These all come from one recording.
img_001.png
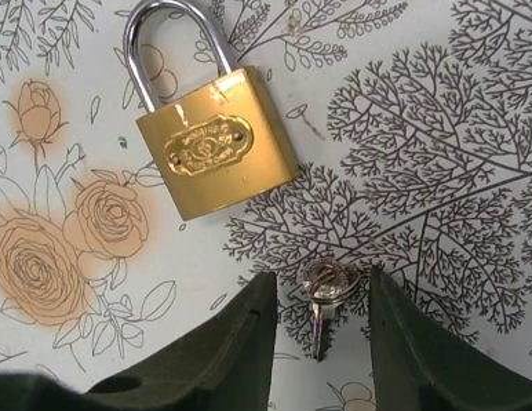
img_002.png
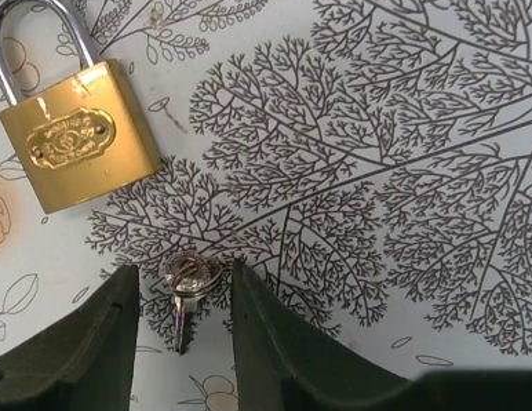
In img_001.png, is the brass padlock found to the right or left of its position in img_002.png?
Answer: Right.
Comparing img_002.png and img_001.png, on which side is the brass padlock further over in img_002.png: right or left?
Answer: Left.
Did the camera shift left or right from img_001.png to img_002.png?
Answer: Right.
